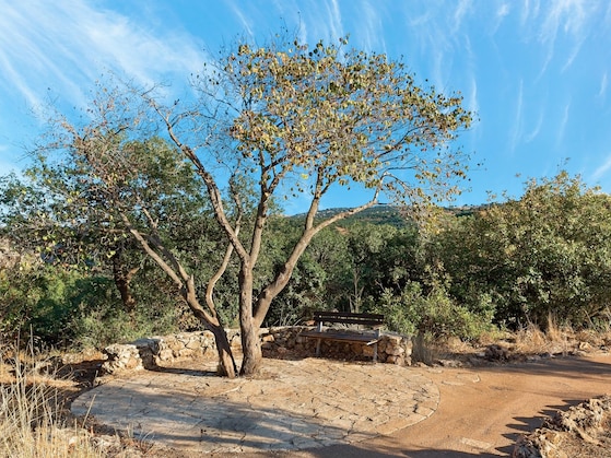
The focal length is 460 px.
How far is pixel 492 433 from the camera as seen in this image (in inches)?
194

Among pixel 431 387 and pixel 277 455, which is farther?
pixel 431 387

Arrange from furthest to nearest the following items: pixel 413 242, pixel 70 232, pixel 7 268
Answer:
pixel 413 242
pixel 7 268
pixel 70 232

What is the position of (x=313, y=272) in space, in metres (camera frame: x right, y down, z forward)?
(0.26, 1.45, 15.39)

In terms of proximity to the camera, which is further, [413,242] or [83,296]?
[413,242]

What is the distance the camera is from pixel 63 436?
370 centimetres

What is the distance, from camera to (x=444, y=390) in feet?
21.8

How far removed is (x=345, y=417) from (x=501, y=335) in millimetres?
6362

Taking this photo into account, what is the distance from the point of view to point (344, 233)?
18797mm

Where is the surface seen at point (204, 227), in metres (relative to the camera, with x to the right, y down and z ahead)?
(-2.41, -0.03, 11.21)

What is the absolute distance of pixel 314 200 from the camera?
26.2 feet

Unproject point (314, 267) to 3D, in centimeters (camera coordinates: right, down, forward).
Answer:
(29, 127, 1540)

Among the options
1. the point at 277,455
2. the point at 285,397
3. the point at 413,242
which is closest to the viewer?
the point at 277,455

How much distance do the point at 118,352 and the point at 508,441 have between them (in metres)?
6.15

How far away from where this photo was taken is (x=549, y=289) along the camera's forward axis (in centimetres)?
1194

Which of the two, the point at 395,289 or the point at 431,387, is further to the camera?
the point at 395,289

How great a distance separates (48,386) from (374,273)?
11.6m

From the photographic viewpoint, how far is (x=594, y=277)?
38.2 ft

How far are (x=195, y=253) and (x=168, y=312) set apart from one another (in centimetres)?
166

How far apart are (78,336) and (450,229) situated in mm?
10754

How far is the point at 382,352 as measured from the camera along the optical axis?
8.85 m

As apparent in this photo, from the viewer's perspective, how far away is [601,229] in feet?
39.2

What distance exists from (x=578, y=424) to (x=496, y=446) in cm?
110
